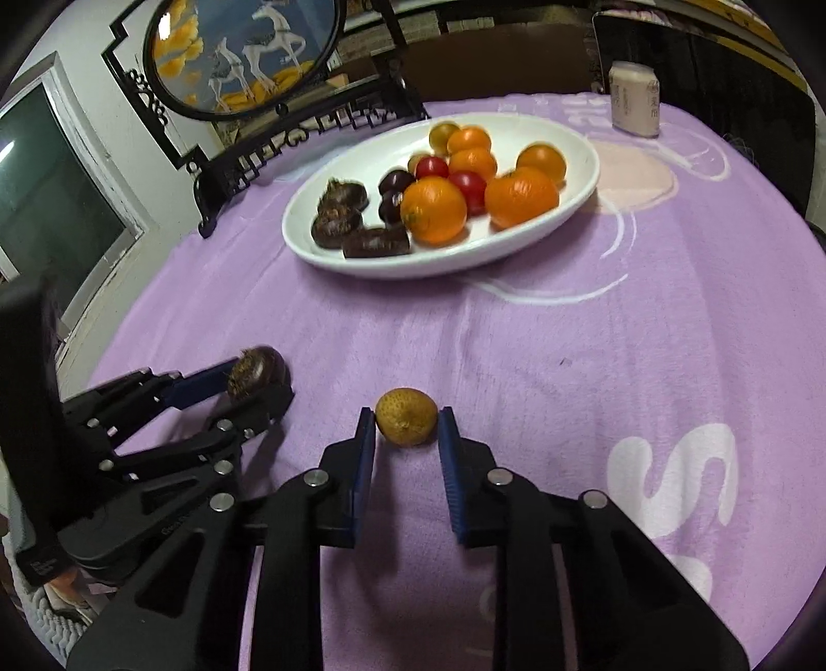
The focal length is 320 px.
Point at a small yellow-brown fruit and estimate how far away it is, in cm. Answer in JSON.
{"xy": [406, 413], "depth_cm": 12.1}
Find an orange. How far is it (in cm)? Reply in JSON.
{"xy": [434, 210], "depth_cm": 17.0}
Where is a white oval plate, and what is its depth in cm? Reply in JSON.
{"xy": [371, 159], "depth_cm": 29.9}
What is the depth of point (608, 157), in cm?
22.1
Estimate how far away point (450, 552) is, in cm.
10.1
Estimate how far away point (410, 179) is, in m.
0.23
